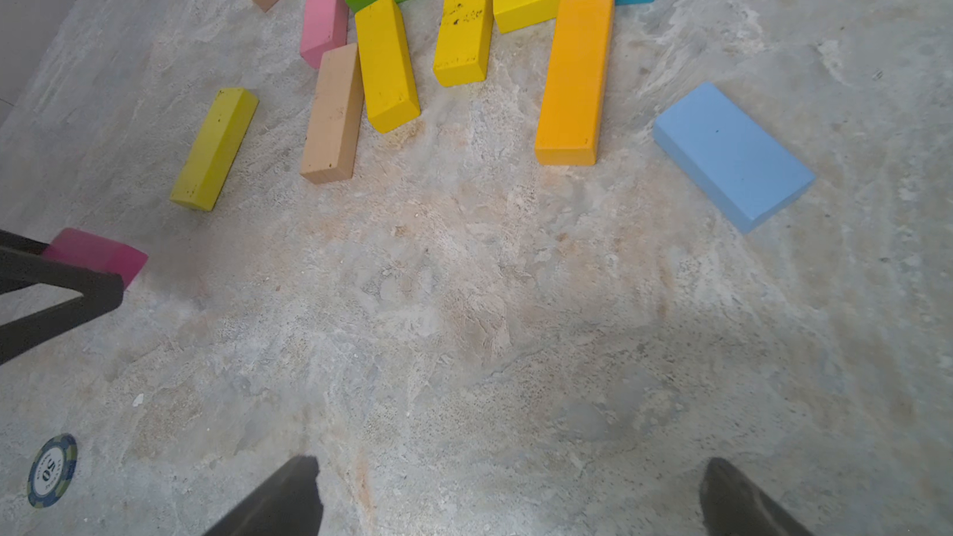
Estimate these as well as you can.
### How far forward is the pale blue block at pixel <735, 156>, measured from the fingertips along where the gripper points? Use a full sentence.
Along where the gripper points, the separation between its tips and the pale blue block at pixel <735, 156> is 10.1 centimetres.

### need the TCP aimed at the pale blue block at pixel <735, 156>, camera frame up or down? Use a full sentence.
For the jaws to point directly at the pale blue block at pixel <735, 156>, the camera frame direction is up.

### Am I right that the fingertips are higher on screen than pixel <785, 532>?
Yes.

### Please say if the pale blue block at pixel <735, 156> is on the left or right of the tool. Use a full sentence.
To center on the pale blue block at pixel <735, 156>, the arm must translate right.

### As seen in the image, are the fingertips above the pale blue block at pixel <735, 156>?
No.

